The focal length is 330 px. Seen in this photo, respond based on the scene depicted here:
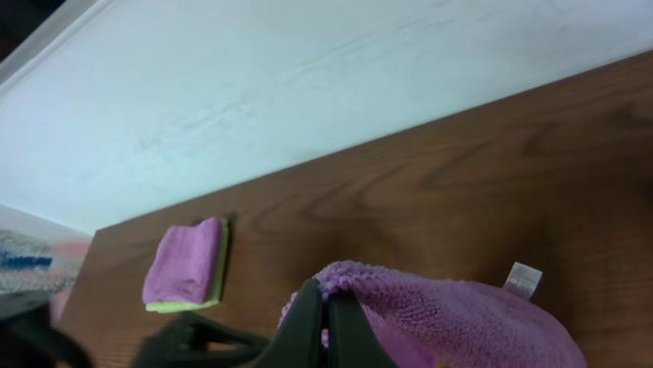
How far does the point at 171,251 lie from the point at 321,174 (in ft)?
1.035

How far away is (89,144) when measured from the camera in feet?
2.077

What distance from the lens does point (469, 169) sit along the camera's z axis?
0.438m

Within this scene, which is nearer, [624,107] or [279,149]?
[624,107]

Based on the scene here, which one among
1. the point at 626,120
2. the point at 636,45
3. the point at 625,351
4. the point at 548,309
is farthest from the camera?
the point at 636,45

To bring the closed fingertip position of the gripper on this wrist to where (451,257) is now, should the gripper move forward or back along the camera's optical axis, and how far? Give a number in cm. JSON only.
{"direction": "forward", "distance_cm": 30.2}

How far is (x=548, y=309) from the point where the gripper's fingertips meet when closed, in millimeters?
334

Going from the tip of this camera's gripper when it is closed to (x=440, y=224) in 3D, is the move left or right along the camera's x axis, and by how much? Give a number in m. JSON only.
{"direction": "right", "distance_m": 0.150}

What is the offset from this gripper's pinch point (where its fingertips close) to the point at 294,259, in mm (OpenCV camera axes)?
(-45, 84, 423)

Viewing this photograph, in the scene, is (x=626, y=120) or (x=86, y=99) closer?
(x=626, y=120)

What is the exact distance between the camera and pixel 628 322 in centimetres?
29.3

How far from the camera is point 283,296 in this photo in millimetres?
495

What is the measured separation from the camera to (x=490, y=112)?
1.511 feet

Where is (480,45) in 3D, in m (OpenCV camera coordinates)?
(0.199, -0.174, 0.419)

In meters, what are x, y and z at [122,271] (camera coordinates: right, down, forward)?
(-0.460, 0.203, 0.754)

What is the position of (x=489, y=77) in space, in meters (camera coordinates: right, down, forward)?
(0.228, -0.145, 0.453)

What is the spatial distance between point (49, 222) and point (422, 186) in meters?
1.027

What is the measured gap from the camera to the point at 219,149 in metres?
0.620

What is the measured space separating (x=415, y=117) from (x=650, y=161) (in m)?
0.276

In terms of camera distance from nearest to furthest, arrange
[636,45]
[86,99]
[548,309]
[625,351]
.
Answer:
[625,351], [548,309], [636,45], [86,99]

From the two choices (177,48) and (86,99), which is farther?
(86,99)

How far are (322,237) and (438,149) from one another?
214 millimetres

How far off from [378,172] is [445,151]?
0.103m

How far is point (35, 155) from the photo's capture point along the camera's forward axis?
676 millimetres

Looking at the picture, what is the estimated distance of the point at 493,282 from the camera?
36.2 cm

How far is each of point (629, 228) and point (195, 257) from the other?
0.595 m

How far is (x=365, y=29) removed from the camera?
41.4 centimetres
